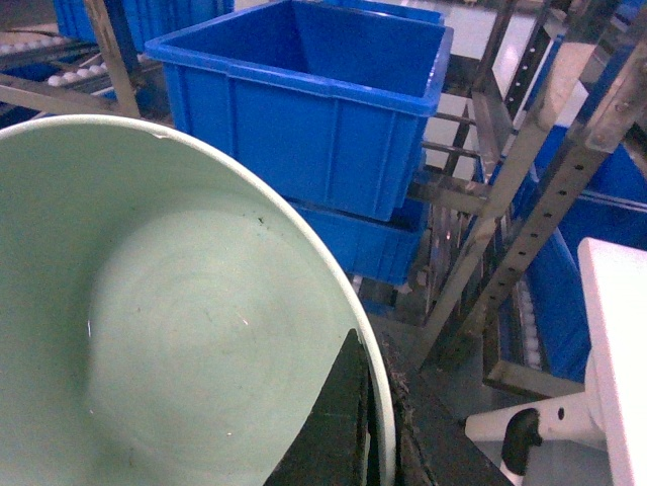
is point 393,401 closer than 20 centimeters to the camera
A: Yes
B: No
A
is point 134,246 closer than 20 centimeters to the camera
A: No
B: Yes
B
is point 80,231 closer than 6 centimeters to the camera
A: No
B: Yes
A
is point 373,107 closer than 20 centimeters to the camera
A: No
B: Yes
A
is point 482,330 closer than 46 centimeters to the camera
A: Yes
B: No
B
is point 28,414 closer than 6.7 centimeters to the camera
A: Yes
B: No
B
